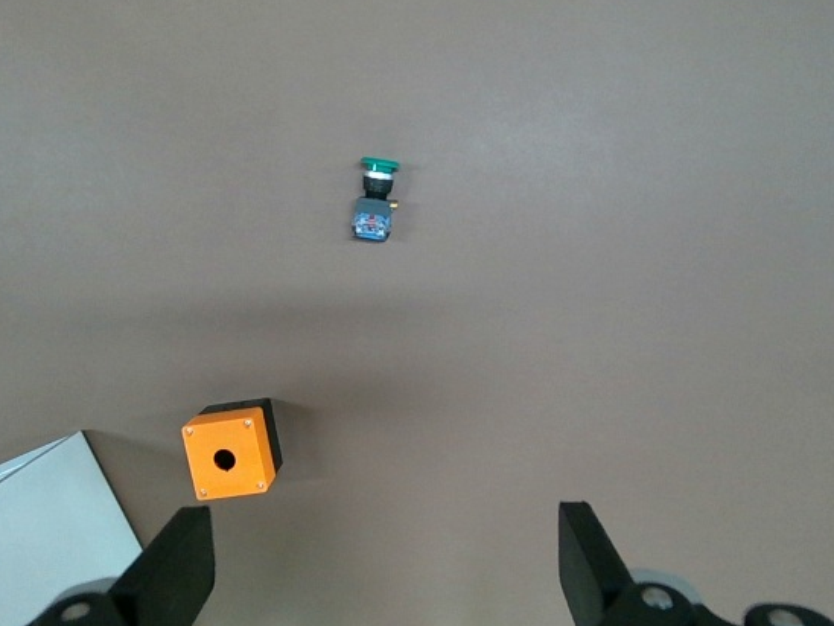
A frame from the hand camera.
State the lateral offset of the square orange holed box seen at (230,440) with respect to the gripper tips. (in millimeters)
Answer: left 174 millimetres
The square orange holed box: still ahead of the fingertips after they advance 530 millimetres in the direction they face?
Answer: no
